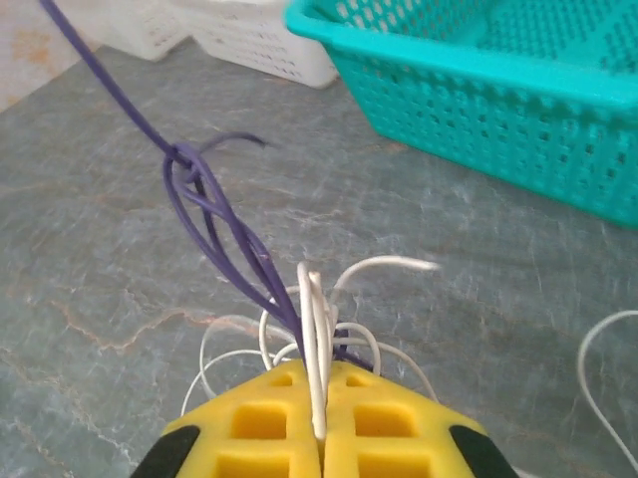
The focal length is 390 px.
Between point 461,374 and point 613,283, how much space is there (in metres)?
0.092

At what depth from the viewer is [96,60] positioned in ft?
1.762

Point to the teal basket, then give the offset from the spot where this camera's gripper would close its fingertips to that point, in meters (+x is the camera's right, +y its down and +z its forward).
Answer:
[470, 75], offset (0.060, -0.102, 0.067)

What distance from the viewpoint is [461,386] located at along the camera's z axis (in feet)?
0.611

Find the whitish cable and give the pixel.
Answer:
[313,330]

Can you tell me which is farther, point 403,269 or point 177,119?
point 177,119

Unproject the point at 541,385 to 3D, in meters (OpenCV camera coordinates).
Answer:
(0.101, 0.069, 0.178)

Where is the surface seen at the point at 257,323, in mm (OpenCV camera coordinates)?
(-39, 53, 235)

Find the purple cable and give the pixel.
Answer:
[212,213]

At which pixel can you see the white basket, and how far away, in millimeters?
(254, 42), 347 millimeters

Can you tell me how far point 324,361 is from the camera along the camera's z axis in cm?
7.0

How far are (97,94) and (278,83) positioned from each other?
26.3 cm

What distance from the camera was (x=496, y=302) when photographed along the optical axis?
8.09 inches

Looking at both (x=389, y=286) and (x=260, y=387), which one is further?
(x=389, y=286)

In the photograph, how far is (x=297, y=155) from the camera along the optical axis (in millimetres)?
317

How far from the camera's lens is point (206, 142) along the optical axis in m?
0.361

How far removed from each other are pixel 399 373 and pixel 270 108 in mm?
272

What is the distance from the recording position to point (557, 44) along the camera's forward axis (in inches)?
12.24

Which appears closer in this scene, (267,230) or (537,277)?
(537,277)

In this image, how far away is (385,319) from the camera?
216 millimetres

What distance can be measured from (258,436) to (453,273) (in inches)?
6.83
